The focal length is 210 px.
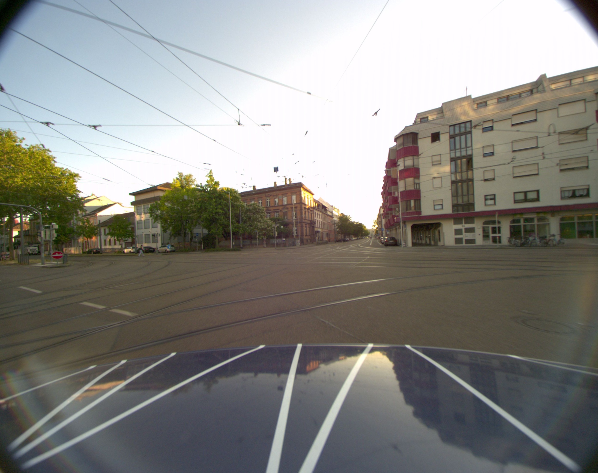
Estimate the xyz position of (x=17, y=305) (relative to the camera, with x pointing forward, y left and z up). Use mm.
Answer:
(6392, 8603, -2019)

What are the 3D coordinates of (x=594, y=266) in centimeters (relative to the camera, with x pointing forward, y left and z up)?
(849, -1189, -113)

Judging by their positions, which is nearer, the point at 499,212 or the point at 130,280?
the point at 130,280

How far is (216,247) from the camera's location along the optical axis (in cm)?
3775

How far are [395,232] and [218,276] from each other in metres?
43.4

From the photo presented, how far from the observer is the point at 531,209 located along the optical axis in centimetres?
2119

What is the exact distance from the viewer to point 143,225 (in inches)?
2111

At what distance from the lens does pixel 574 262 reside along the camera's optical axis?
32.0 feet

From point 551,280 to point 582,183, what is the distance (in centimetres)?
2480

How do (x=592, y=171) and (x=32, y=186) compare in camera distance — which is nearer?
(x=592, y=171)

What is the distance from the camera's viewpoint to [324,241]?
64.5 metres

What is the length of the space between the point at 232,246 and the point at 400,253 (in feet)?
88.2

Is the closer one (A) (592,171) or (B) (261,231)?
(A) (592,171)

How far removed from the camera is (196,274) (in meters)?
10.9

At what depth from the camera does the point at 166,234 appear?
5168 centimetres

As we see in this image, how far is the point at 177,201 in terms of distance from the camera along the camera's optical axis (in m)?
38.3

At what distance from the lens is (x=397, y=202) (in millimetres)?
30927

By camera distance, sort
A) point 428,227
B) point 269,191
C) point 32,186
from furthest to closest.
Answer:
point 269,191 → point 428,227 → point 32,186

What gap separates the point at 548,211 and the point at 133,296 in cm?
3453

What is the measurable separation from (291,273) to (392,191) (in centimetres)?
3477

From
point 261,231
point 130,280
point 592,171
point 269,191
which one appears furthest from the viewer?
point 269,191

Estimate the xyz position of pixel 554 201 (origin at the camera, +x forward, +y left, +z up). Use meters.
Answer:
(21.28, -25.81, 3.73)

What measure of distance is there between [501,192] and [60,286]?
36.2 meters
